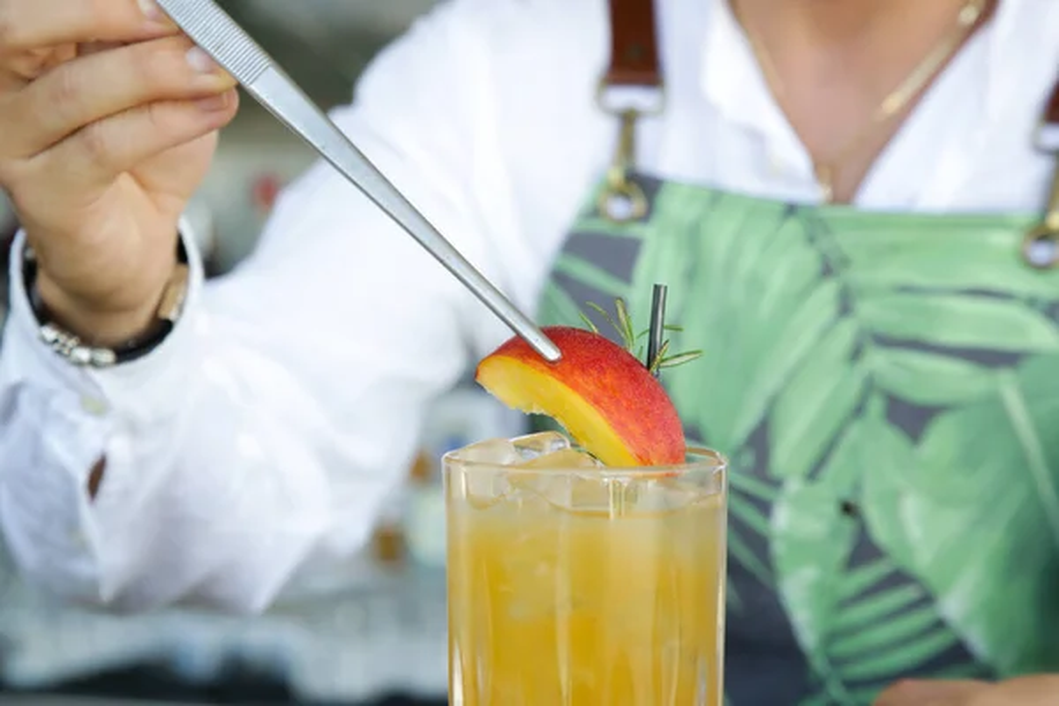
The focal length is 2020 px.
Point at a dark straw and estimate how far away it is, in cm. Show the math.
Position in the image: (657, 323)
Endpoints: (655, 375), (660, 285)
Size in pixels = √((660 - 655)² + (375 - 285)²) = 90 px
Actual size ≈ 2.5 cm
Distance = focal length · actual size / size in pixels = 2020 · 2.5 / 90 = 56.1 cm
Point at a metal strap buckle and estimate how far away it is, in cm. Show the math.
Position in the image: (623, 159)
Endpoints: (620, 223), (630, 87)
Size in pixels = √((630 - 620)² + (223 - 87)²) = 136 px
Actual size ≈ 6.1 cm
Distance = focal length · actual size / size in pixels = 2020 · 6.1 / 136 = 90.6 cm
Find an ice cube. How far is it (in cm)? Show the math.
Position in the image: (563, 461)
Endpoints: (519, 465), (597, 459)
Size in pixels = √((597 - 519)² + (465 - 459)²) = 78 px
Actual size ≈ 2.2 cm
Distance = focal length · actual size / size in pixels = 2020 · 2.2 / 78 = 57.0 cm
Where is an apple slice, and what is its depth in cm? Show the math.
Position in the image: (590, 396)
Endpoints: (495, 352), (685, 445)
Size in pixels = √((685 - 495)² + (445 - 352)²) = 212 px
Actual size ≈ 5.7 cm
Distance = focal length · actual size / size in pixels = 2020 · 5.7 / 212 = 54.3 cm
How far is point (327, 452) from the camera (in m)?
0.931
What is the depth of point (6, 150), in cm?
63.2
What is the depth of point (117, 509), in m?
0.812
